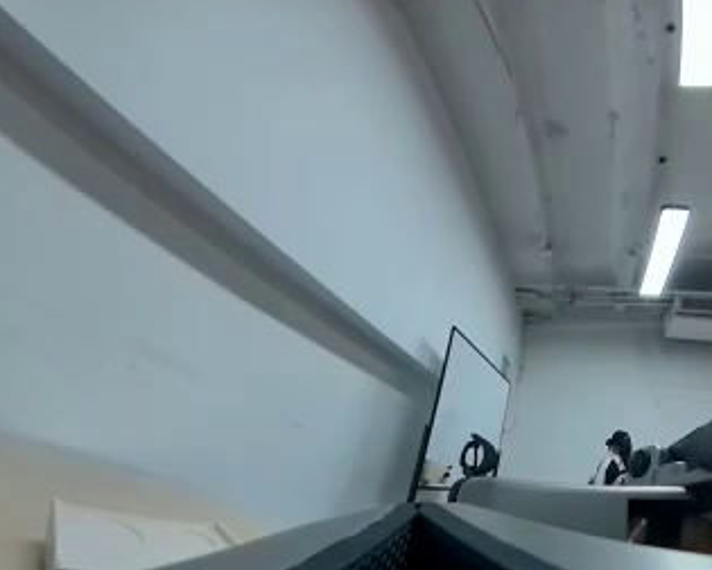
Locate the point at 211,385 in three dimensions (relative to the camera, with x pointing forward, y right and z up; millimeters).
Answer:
(1006, -450, -297)

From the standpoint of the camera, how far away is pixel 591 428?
9.143 feet

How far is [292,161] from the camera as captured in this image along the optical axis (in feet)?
3.604

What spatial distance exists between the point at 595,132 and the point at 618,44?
2.096ft

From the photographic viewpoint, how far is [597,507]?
9.2cm

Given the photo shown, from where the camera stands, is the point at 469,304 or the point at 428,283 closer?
the point at 428,283

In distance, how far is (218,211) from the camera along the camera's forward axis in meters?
0.957

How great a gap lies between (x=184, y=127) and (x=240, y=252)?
0.418 metres

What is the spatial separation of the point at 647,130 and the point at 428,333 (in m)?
2.058

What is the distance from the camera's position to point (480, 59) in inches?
69.89

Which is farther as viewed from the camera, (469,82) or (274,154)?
(469,82)

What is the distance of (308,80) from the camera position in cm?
114.2

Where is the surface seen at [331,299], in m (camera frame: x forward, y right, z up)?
(1.289, -0.094, -0.054)

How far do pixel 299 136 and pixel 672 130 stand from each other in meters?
2.482

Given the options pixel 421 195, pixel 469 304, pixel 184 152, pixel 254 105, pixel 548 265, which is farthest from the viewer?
pixel 548 265

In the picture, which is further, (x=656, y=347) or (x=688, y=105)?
(x=656, y=347)

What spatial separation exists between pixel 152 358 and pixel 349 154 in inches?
38.11

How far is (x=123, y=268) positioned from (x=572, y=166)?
9.000 ft

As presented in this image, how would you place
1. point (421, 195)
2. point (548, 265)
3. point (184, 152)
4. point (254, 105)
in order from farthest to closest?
point (548, 265) > point (421, 195) > point (254, 105) > point (184, 152)

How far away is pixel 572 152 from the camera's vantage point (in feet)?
7.028

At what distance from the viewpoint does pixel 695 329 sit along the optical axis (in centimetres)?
244.9

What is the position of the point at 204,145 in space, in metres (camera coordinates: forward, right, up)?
(0.859, -0.395, 0.361)

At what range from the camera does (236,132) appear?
0.933 metres
